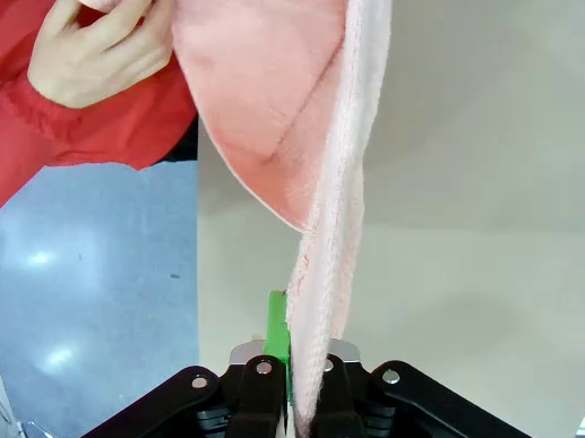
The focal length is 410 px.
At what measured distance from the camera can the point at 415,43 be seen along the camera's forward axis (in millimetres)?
427

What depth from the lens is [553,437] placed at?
454 millimetres

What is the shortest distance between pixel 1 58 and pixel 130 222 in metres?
1.572

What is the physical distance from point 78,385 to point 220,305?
2.244 meters

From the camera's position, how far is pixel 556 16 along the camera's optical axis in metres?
0.360

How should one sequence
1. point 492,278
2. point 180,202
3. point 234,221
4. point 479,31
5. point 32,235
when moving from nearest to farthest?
point 479,31
point 492,278
point 234,221
point 180,202
point 32,235

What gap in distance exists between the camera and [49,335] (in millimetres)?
2219

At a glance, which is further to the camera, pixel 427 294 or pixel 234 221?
pixel 234 221

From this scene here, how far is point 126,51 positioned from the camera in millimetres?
281

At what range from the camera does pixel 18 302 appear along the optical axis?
229.1 centimetres

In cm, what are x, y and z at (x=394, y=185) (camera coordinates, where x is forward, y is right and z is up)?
(47.1, 12.0, 4.0)

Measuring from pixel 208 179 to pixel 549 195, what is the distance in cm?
43.7

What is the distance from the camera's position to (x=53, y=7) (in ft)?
0.849

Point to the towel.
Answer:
[316,154]

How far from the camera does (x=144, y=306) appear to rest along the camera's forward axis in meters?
1.835

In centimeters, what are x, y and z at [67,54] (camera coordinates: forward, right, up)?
(26.9, -17.7, 12.7)

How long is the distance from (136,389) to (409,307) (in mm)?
1979

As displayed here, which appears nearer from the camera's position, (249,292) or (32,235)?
(249,292)
